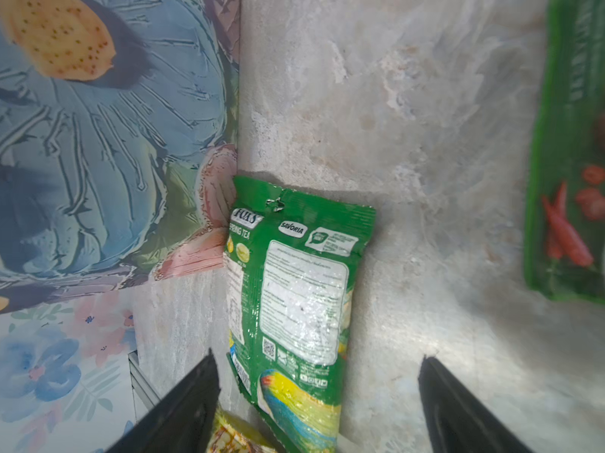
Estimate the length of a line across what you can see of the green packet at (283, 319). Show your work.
Real span ≈ 15.6 cm
Opposite edges: (266, 421), (305, 193)
Span in the image = √((305 − 266)² + (421 − 193)²) = 231 px
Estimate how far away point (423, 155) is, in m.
0.120
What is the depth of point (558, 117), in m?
0.084
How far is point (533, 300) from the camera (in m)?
0.100
